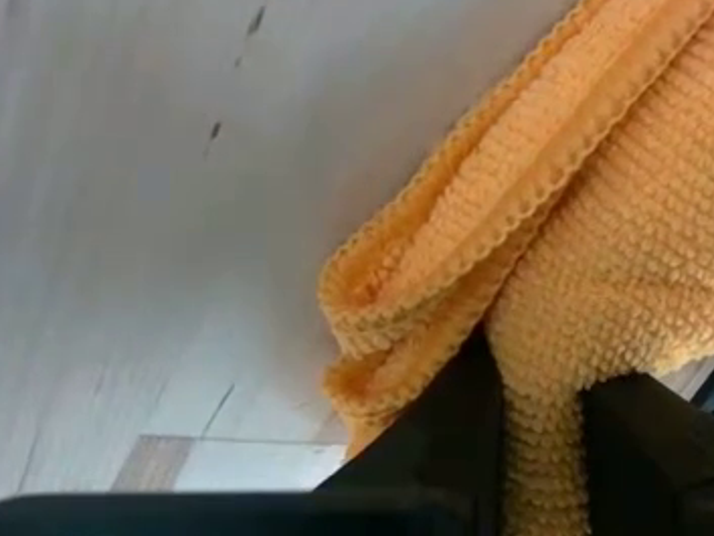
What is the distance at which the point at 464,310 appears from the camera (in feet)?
0.295

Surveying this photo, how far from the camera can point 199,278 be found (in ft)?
0.278

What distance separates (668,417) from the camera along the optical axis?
6.9cm

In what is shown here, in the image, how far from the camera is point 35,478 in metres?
0.094

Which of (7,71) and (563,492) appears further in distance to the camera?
(563,492)

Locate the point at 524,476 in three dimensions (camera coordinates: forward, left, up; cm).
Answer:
(8.6, -2.3, -2.8)

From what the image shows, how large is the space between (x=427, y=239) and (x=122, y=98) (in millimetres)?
40

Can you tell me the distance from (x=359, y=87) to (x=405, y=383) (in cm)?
4.1

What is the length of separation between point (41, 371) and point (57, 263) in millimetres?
15

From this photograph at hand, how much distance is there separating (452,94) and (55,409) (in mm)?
63

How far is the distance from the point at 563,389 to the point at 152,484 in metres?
0.062

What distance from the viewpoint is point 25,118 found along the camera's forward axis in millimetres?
67

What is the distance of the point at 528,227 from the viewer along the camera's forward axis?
0.086 m

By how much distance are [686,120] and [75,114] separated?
0.071m

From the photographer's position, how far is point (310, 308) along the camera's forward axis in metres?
0.095

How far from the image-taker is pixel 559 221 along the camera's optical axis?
85 mm

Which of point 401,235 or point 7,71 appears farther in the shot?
point 401,235

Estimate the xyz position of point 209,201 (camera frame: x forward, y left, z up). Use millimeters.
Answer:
(79, 17, 8)

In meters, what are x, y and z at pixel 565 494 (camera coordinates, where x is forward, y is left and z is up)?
(0.086, -0.028, -0.031)

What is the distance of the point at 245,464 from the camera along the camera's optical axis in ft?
0.356
